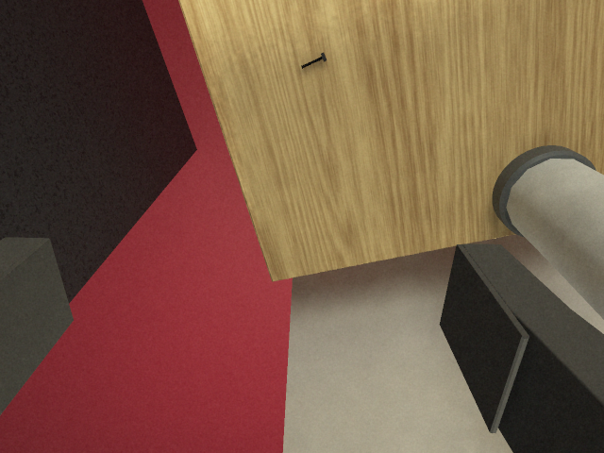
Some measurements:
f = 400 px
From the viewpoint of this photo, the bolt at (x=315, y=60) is 34 centimetres away.
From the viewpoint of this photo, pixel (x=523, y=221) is 35 centimetres away.
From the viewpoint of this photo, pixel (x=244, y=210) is 126 centimetres away.
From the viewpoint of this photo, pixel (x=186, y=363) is 156 centimetres away.
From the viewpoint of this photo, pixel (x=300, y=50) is 34 centimetres away.
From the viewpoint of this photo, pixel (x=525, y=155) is 37 centimetres away.
